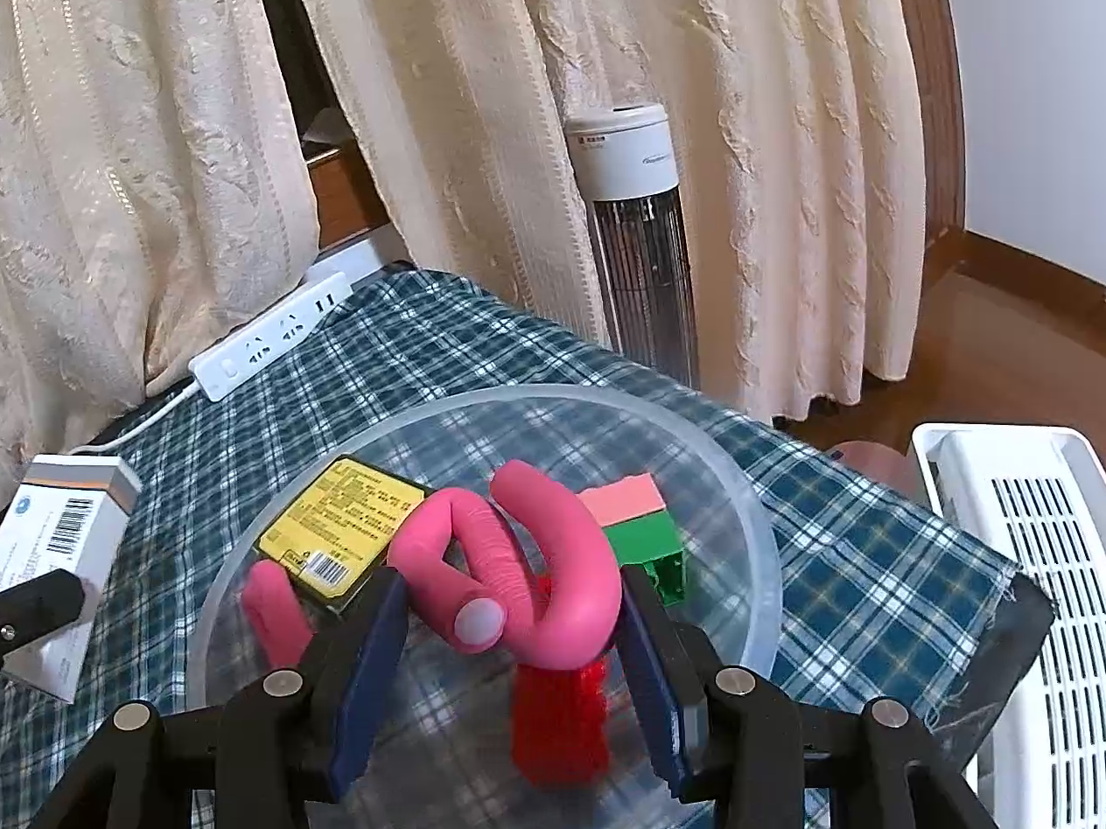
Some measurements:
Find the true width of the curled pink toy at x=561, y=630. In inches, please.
1.8 inches.

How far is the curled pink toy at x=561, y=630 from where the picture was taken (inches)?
4.2 inches.

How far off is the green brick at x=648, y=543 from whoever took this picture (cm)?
17.0 centimetres.

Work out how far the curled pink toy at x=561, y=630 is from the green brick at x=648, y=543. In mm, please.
73 millimetres.

